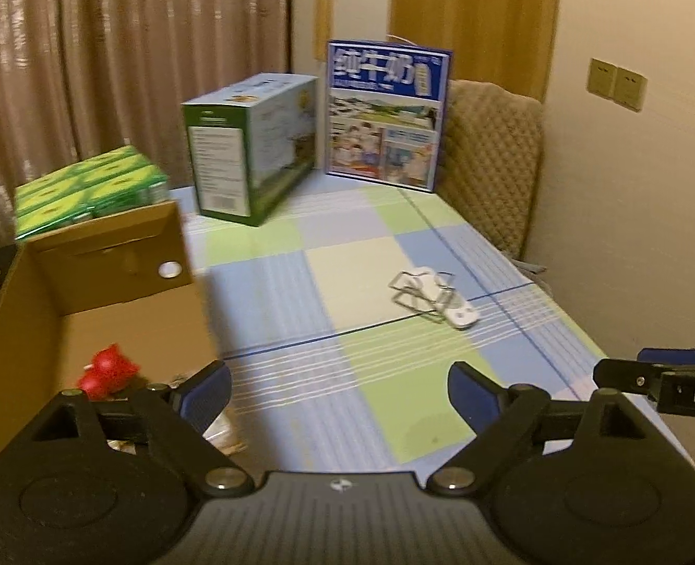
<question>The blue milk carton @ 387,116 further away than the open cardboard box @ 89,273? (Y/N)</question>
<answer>Y</answer>
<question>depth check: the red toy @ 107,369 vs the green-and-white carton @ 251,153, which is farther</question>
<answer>the green-and-white carton</answer>
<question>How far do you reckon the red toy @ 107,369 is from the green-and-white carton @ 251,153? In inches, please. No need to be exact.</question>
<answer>14 inches</answer>
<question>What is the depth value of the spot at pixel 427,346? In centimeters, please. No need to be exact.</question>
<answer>44 centimeters</answer>
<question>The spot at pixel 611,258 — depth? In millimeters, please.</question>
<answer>838 millimeters</answer>
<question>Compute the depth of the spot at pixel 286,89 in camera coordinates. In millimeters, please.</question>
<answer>588 millimeters</answer>
